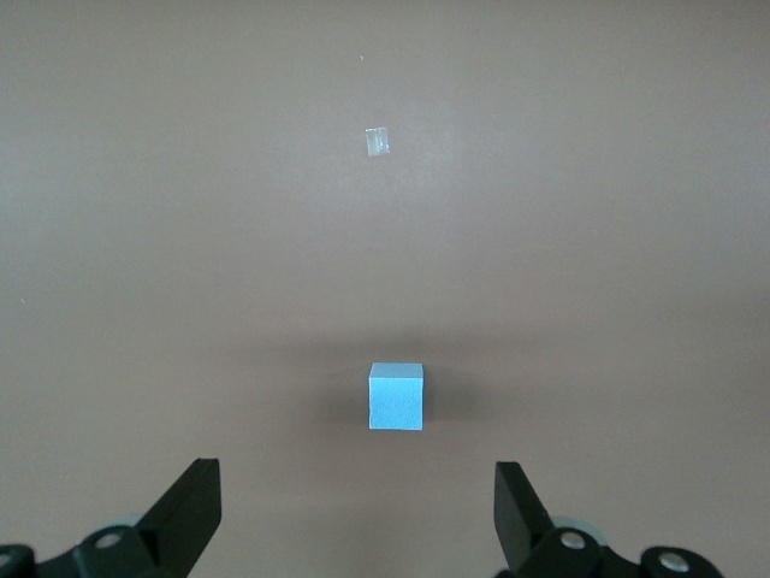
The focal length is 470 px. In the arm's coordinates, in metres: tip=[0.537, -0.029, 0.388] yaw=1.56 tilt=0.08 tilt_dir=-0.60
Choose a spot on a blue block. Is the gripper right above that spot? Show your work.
Blue block: at (394, 382)
Spot straight below the gripper: (394, 294)
Error right in the picture ≈ -0.001 m
Error up in the picture ≈ -0.088 m
Picture right, in the arm's axes = (cos(yaw), sin(yaw)) = (cos(1.56), sin(1.56)) = (0.011, 1.000)
Picture up, in the arm's axes = (-sin(yaw), cos(yaw)) = (-1.000, 0.011)
Move = error right × picture right + error up × picture up = -0.001 × (0.011, 1.000) + (-0.088) × (-1.000, 0.011) = (0.088, -0.002) m
New position = tip + move = (0.537, -0.029) + (0.088, -0.002) = (0.625, -0.031) m
Distance to move = √(0.088² + (-0.002)²) = 0.088 m
Lined up (within 0.02 m)? 0.088 ≥ 0.02, so no
